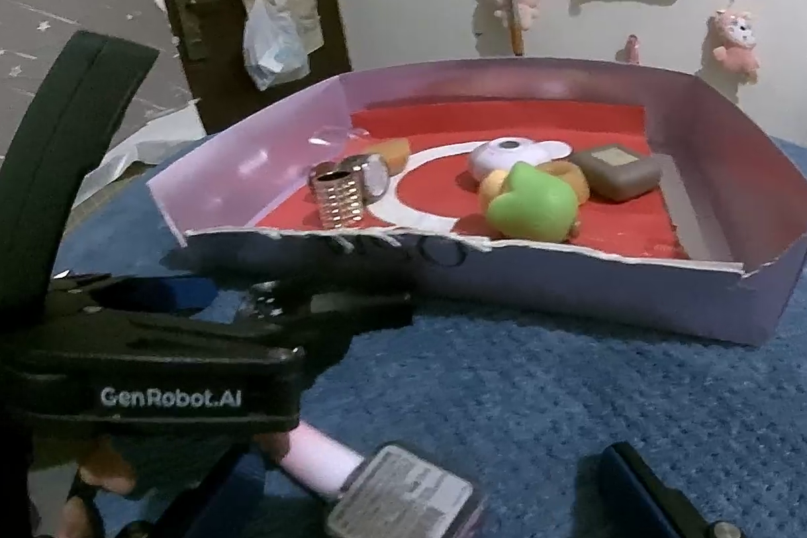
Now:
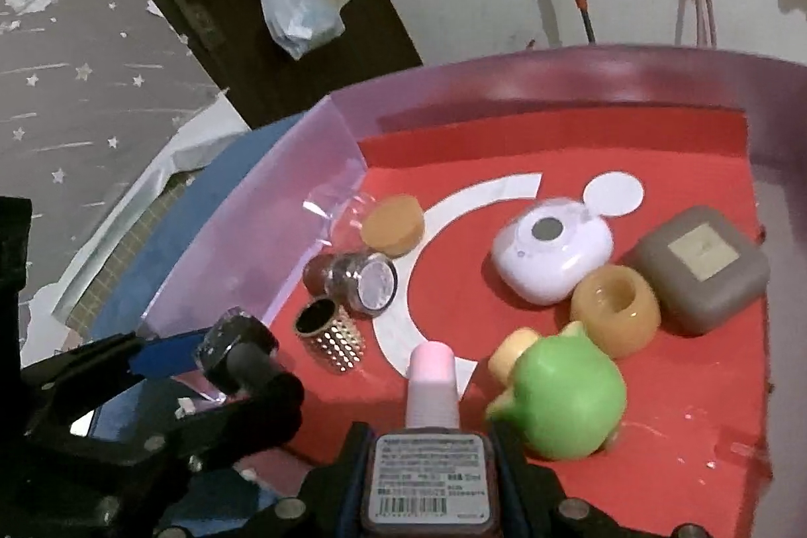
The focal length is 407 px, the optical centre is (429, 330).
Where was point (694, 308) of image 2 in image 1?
[612, 180]
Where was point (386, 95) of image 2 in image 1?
[385, 79]
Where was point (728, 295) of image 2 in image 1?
[635, 173]
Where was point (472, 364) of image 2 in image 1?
[454, 219]
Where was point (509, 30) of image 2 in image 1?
hidden
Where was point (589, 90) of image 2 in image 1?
[537, 88]
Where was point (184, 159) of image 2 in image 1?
[146, 151]
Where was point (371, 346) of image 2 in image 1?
[366, 216]
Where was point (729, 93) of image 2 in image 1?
[633, 92]
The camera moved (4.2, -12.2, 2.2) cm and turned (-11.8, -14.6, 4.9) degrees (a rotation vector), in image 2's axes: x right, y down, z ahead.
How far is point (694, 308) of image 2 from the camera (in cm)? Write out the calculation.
Match in image 1: (612, 180)
Lens distortion: too large to triangulate
Depth ≈ 12.0 cm
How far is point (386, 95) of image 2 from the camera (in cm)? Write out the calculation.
Match in image 1: (385, 79)
Lens distortion: too large to triangulate
Depth ≈ 23.7 cm
